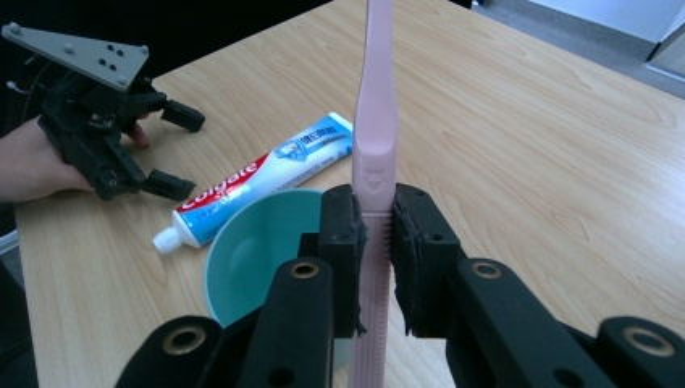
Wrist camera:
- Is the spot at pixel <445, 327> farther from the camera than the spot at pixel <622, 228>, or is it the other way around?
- The spot at pixel <622, 228>.
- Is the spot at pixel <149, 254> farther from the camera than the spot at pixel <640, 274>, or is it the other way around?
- The spot at pixel <149, 254>.
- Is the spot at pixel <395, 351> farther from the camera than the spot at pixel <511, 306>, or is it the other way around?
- The spot at pixel <395, 351>.
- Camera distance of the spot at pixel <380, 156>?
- Around 3.4 in.
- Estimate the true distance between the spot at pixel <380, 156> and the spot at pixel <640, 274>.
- Around 10.9 in.
